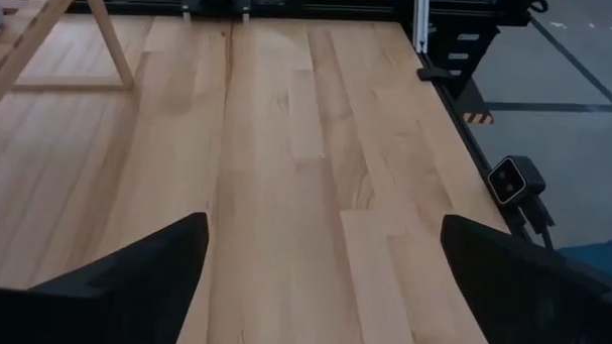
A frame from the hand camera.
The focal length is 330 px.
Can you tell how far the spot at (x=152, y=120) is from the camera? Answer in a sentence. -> The depth is 43.5 centimetres.
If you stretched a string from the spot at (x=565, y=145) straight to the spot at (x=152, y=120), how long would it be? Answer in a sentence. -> I get 211.3 centimetres.
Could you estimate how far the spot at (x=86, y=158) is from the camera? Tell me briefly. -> 38.6 centimetres or so.
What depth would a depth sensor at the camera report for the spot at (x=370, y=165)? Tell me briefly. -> Roughly 42.0 centimetres from the viewpoint.
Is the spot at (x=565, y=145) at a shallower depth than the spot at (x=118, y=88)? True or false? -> false
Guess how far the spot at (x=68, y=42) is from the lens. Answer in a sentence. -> It's about 52.6 centimetres away.
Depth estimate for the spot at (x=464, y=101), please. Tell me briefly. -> Estimated at 190.7 centimetres.
